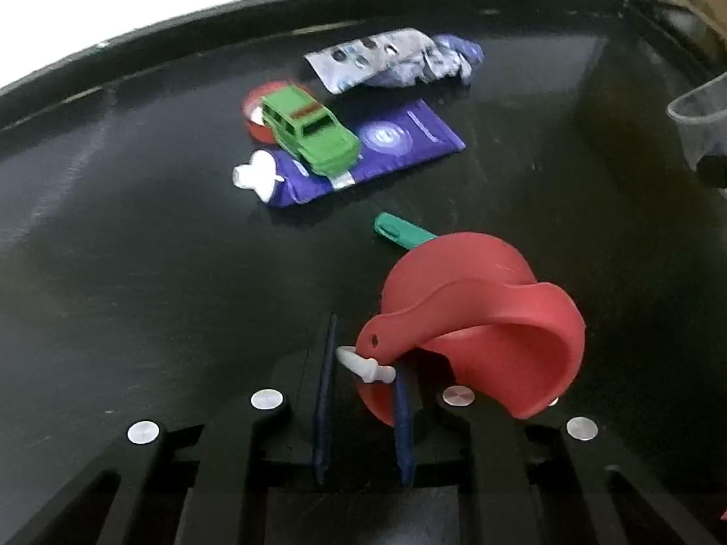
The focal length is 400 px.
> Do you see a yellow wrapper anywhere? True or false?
false
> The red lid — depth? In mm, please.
about 261 millimeters
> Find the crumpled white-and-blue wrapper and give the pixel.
[395, 61]
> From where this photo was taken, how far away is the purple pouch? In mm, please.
about 247 millimeters
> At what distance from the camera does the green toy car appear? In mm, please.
about 233 millimeters
